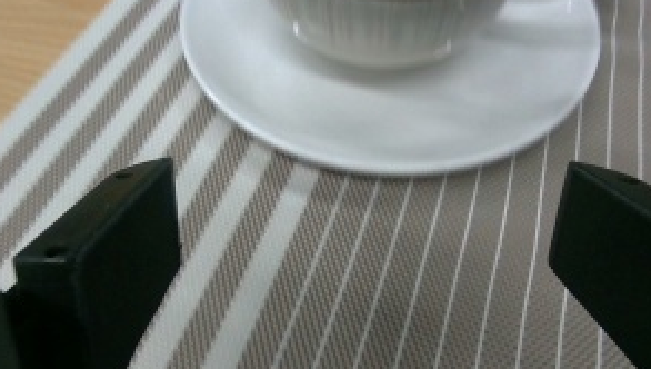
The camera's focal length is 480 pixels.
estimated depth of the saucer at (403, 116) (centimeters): 21.6
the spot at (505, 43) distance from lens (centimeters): 23.7
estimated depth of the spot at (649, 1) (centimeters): 26.1
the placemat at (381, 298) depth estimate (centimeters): 17.8
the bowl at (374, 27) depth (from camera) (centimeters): 17.7
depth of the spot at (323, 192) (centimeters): 20.1
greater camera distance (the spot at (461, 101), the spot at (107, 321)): spot at (461, 101)
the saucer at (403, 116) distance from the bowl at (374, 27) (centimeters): 5.1
